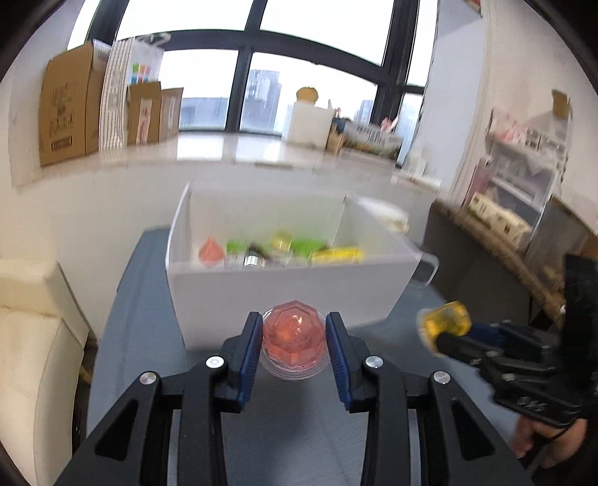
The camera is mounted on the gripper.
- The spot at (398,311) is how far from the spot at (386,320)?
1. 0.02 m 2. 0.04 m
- 2. 0.04 m
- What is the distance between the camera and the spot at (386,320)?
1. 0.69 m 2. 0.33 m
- 2. 0.33 m
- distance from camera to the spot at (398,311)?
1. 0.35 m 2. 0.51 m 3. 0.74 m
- 1. 0.35 m
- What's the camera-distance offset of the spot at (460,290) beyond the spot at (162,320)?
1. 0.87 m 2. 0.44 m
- 1. 0.87 m
